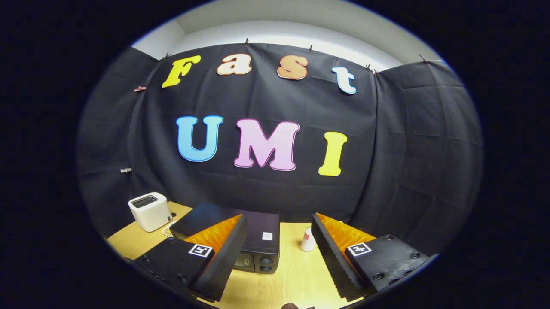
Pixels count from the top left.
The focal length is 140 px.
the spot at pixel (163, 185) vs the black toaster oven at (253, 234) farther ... the spot at pixel (163, 185)
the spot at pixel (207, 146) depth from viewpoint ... 788 millimetres
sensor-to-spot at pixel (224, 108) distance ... 760 millimetres
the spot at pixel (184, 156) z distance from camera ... 782 millimetres
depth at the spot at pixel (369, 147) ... 862 millimetres
